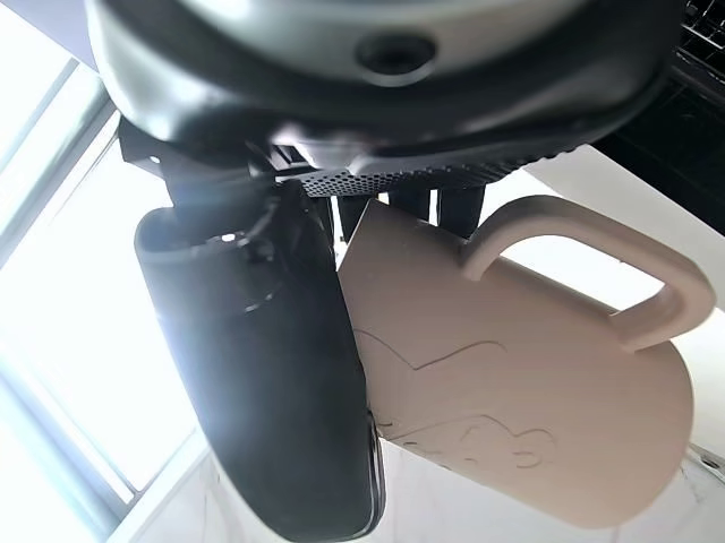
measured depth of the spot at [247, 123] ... 0.050 metres
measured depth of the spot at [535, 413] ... 0.091 metres
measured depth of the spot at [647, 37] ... 0.044 metres
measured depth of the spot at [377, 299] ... 0.089 metres
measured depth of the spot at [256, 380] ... 0.063 metres
